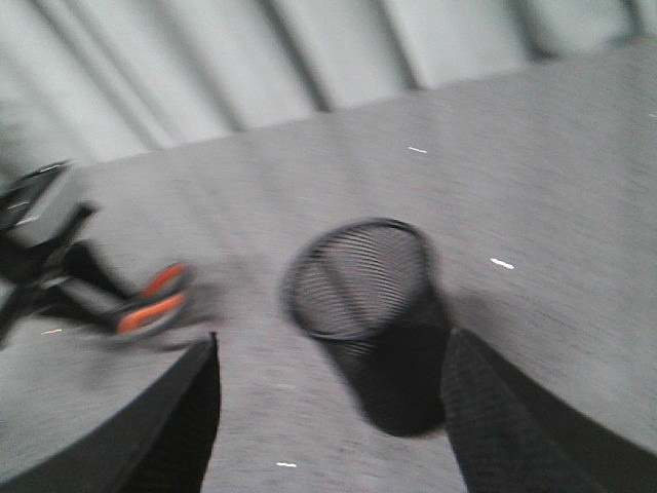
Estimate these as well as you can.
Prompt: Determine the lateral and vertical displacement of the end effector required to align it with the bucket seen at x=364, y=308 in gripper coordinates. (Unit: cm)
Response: You'd move 2.4 cm to the right and 9.2 cm down.

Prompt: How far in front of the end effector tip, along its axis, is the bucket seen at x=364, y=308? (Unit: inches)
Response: About 7.8 in, forward only.

